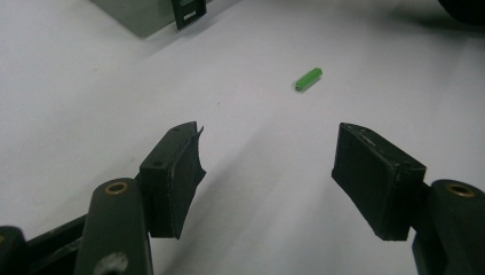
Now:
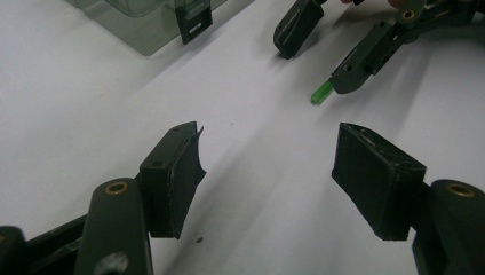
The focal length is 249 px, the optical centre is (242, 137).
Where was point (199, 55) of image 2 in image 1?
[192, 41]
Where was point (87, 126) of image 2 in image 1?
[81, 97]
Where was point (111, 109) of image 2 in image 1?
[105, 84]
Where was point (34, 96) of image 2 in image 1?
[32, 67]
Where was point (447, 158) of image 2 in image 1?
[422, 148]
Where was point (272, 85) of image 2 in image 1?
[260, 72]
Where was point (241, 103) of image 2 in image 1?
[230, 86]
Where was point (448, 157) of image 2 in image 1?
[423, 147]
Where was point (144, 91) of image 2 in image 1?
[138, 69]
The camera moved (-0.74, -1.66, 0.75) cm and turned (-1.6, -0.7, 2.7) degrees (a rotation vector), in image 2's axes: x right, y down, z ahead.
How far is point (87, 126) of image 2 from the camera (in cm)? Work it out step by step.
In image 1: (81, 97)
Lens distortion: small
With the camera's turn undone = (81, 97) rotated by (1.6, 0.7, -2.7) degrees = (83, 98)
Disparity in y = 98 - 126 = -28 px
Pixels from centre = 98 - 137 = -39 px
Depth = (focal length × move down - pixels from centre × move ahead) / disparity = (249 × (-1.66) - (-39) × 0.75) / (-28) = (-413.34 - (-29.25)) / (-28) = -384.09 / (-28) = 13.7 cm
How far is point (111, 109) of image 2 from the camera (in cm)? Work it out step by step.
In image 1: (105, 84)
Lens distortion: small
With the camera's turn undone = (105, 84) rotated by (1.6, 0.7, -2.7) degrees = (106, 84)
Disparity in y = 84 - 109 = -25 px
Pixels from centre = 84 - 137 = -53 px
Depth = (focal length × move down - pixels from centre × move ahead) / disparity = (249 × (-1.66) - (-53) × 0.75) / (-25) = (-413.34 - (-39.75)) / (-25) = -373.59 / (-25) = 14.9 cm
